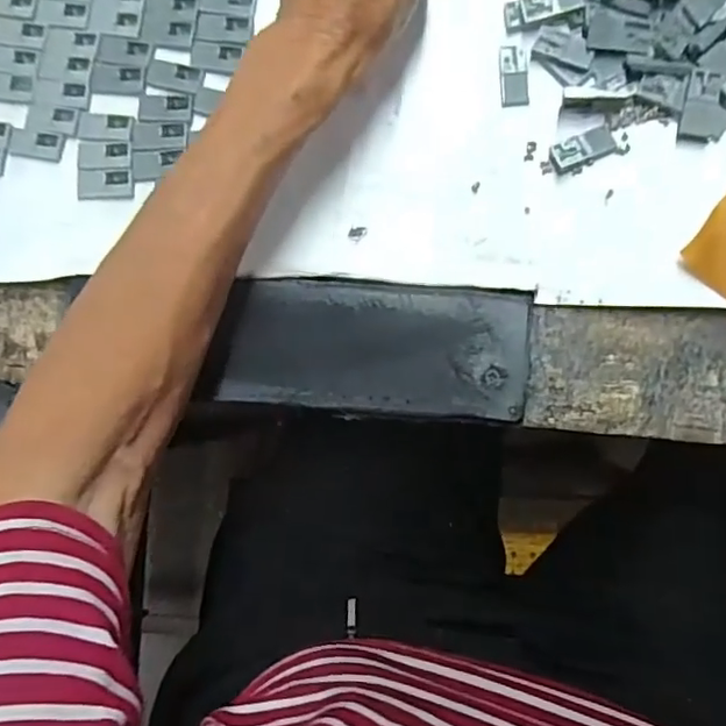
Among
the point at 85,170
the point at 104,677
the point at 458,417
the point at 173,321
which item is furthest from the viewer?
the point at 85,170

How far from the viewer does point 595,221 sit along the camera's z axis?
303 millimetres

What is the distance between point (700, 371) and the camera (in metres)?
0.30

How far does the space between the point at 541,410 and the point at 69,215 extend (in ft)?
0.81

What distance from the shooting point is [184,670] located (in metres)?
0.41

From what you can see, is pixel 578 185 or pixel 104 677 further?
pixel 578 185

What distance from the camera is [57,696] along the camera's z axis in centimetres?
18.9

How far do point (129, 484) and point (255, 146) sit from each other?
13.7 cm

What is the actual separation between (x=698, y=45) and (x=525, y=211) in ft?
0.34

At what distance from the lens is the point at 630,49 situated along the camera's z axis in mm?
303

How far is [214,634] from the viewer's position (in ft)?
1.34

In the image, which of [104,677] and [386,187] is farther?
[386,187]

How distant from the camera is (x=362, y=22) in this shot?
10.39 inches

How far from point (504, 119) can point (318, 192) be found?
0.314 feet

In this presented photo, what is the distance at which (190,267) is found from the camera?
0.25 metres

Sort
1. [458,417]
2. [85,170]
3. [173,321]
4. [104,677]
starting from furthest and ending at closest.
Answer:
1. [85,170]
2. [458,417]
3. [173,321]
4. [104,677]

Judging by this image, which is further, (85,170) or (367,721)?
(85,170)

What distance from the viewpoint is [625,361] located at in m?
0.30

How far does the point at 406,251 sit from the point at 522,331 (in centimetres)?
6.5

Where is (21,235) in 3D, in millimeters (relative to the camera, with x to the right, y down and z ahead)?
(-169, -63, 331)

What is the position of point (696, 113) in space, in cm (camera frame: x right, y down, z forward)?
(15.0, -11.2, 29.5)

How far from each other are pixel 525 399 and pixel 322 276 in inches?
4.28

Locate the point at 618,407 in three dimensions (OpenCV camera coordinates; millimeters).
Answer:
(116, 20, 300)
